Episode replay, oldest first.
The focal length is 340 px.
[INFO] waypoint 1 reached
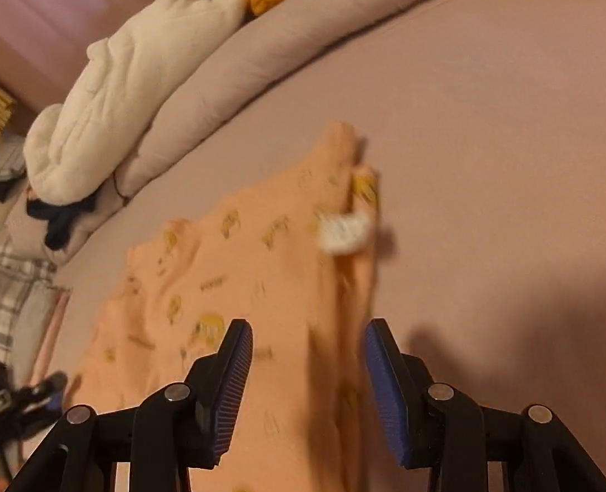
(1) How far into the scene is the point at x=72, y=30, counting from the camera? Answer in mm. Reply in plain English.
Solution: From where the picture was taken, the point at x=72, y=30 is about 810 mm away.
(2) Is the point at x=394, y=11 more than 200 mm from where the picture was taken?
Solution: yes
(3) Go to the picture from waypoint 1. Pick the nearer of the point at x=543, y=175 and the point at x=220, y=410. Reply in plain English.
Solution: Of the point at x=543, y=175 and the point at x=220, y=410, the camera is closer to the point at x=220, y=410.
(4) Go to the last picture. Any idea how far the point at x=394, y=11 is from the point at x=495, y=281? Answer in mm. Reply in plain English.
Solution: The distance from the point at x=394, y=11 to the point at x=495, y=281 is 333 mm.
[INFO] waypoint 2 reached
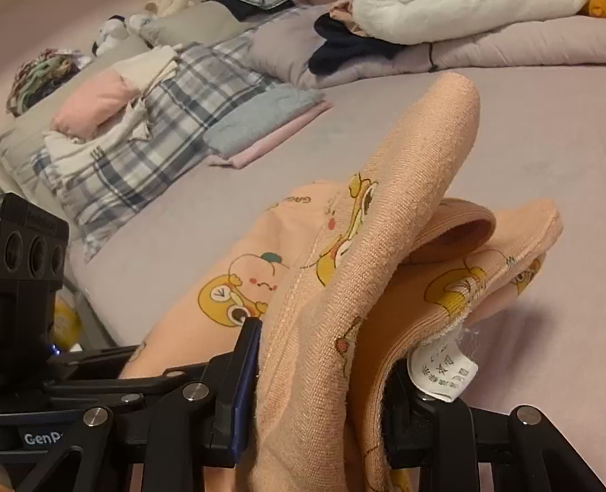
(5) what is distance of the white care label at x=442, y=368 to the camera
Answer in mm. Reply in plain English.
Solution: The z-distance from the camera to the white care label at x=442, y=368 is 79 mm.
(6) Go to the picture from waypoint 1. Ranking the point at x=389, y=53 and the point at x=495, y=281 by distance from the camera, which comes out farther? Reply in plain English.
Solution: Seen from the camera, of the point at x=389, y=53 and the point at x=495, y=281 the further one is the point at x=389, y=53.
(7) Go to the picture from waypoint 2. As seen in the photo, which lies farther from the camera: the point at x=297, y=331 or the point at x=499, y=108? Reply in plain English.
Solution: Of the point at x=297, y=331 and the point at x=499, y=108, the one with the larger depth is the point at x=499, y=108.
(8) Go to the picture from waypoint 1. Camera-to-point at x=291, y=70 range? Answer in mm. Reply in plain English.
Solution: The scene depth at the point at x=291, y=70 is 375 mm.
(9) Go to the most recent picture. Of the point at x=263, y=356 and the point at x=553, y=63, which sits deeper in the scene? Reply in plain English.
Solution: Of the two, the point at x=263, y=356 and the point at x=553, y=63, the farther is the point at x=553, y=63.
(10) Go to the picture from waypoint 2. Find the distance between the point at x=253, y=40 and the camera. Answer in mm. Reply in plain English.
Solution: The point at x=253, y=40 sits 857 mm from the camera.
